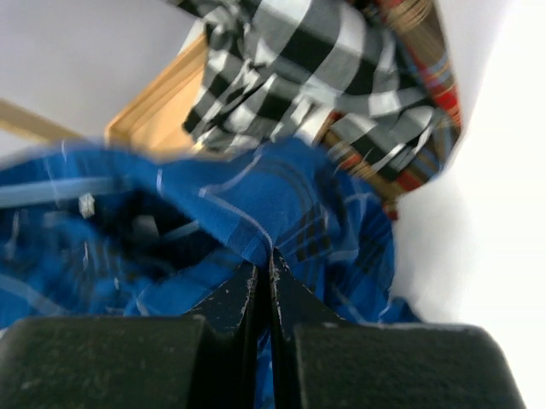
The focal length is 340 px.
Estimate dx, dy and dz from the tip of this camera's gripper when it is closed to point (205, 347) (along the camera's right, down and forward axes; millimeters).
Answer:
(-3, -6, -116)

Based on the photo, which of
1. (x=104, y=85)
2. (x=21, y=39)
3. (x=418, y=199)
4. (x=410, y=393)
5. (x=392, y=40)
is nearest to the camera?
(x=410, y=393)

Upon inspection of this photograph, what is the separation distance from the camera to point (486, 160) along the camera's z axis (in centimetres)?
33.8

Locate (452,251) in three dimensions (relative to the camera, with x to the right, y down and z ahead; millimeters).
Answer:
(180, 44, 332)

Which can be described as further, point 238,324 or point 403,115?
point 403,115

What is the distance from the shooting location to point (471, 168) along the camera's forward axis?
0.344m

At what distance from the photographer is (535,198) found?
307mm

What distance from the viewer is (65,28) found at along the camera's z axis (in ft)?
2.042

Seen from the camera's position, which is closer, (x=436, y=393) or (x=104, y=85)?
(x=436, y=393)

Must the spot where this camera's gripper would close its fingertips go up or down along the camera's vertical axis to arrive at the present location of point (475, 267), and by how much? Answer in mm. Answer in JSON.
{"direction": "down", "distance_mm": 38}

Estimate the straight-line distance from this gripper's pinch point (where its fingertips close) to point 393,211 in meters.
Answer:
0.261

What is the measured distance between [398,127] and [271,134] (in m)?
0.188

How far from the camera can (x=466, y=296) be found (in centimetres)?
31.4

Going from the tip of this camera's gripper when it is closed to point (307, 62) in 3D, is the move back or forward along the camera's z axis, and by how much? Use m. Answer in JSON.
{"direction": "forward", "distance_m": 0.150}

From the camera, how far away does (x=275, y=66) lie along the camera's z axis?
314 mm

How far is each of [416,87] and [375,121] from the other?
2.75 inches

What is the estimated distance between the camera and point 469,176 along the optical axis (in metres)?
0.343

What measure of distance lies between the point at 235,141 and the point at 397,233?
269 millimetres

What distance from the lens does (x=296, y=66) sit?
0.304 m

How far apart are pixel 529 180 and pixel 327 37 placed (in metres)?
0.232

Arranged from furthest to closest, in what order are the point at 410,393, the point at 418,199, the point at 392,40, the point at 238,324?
1. the point at 418,199
2. the point at 392,40
3. the point at 238,324
4. the point at 410,393

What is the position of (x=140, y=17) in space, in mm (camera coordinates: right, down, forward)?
(-281, -403, 702)

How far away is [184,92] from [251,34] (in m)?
0.228

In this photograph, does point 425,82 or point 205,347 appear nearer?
point 205,347

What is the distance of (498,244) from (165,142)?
1.818 ft

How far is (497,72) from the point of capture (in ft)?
1.174

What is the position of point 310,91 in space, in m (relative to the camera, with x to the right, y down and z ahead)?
(0.037, -0.114, 0.328)
